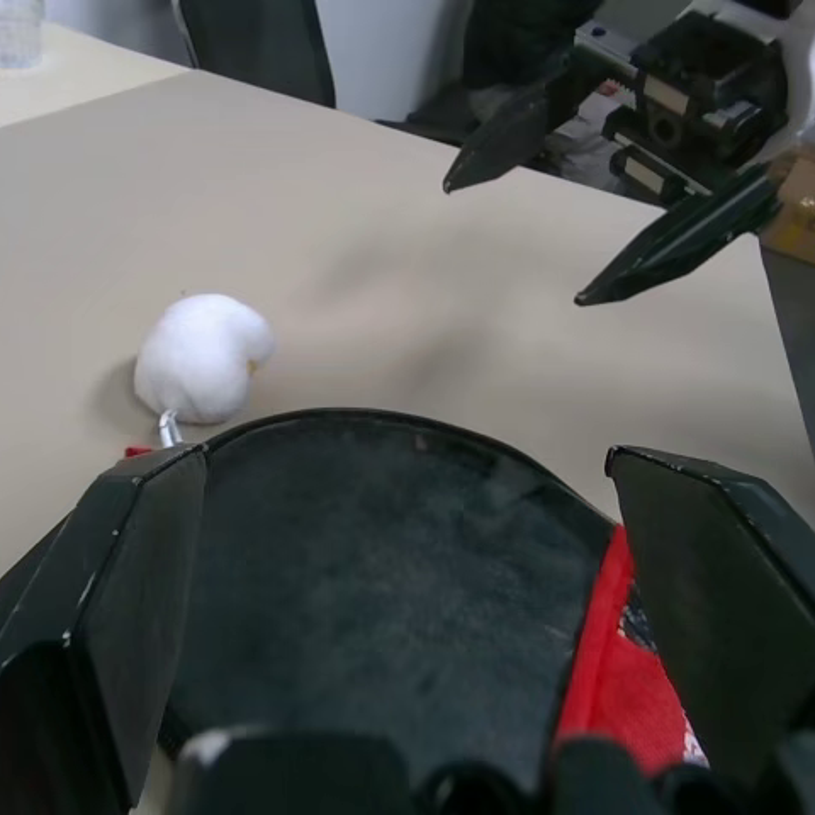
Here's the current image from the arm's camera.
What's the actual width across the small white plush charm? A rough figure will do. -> 2 in
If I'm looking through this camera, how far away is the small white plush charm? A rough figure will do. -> 11 in
